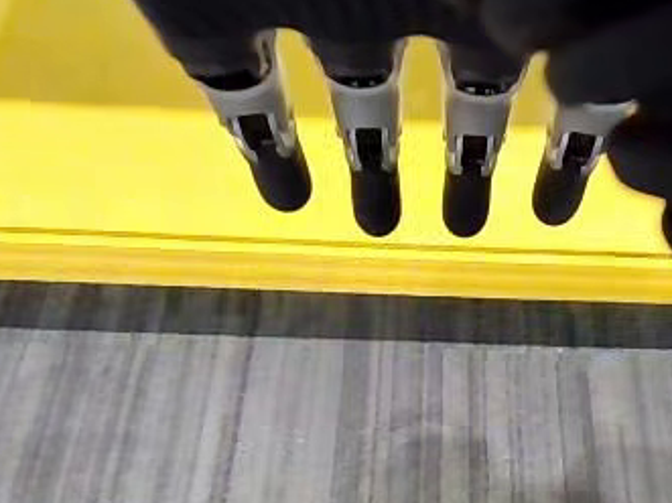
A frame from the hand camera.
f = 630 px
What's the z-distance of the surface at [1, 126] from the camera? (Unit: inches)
The depth is 22.9 inches.
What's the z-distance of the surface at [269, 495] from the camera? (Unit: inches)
The depth is 23.2 inches.
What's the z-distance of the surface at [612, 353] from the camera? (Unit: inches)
The depth is 24.5 inches.
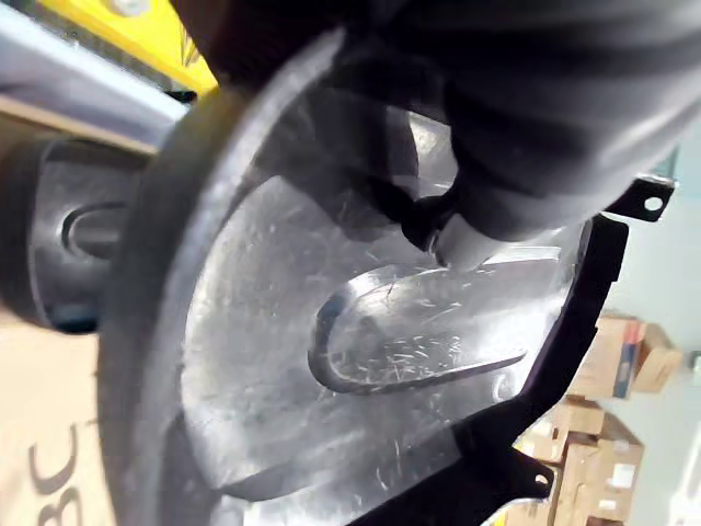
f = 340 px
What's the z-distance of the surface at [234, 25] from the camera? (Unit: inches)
The depth is 2.6 inches.
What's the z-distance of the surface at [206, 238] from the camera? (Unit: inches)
The depth is 2.7 inches.
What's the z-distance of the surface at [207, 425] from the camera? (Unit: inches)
The depth is 4.3 inches.
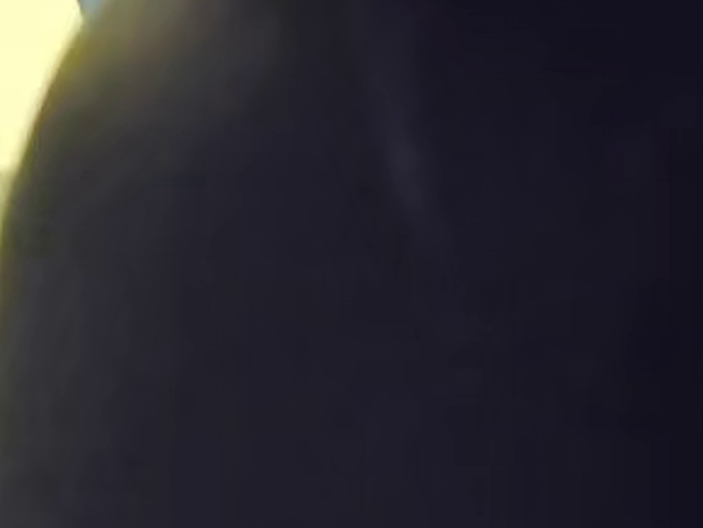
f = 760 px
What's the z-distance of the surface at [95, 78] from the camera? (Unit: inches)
The depth is 2.5 inches.
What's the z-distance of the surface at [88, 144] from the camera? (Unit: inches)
The depth is 2.5 inches.
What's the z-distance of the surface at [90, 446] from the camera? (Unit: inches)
The depth is 2.2 inches.
